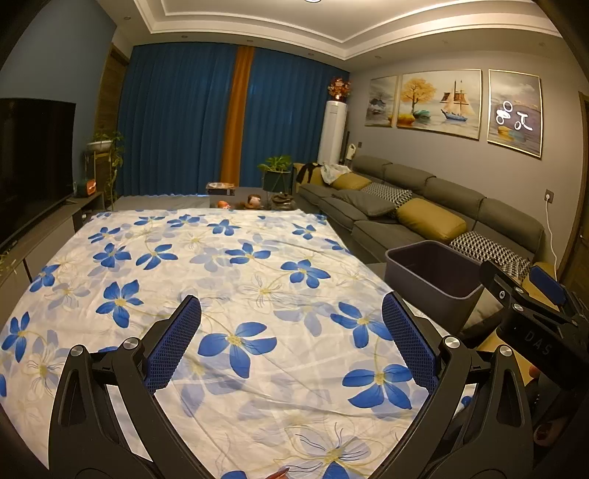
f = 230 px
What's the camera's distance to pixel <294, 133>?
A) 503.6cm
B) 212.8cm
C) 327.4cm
C)
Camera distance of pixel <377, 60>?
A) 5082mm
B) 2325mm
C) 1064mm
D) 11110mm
B)
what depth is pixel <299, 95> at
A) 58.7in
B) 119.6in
B)
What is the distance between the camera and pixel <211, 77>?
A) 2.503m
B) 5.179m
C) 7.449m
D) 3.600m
A)
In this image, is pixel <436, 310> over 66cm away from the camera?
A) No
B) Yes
A)
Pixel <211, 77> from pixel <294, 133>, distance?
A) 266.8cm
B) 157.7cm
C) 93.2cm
B)
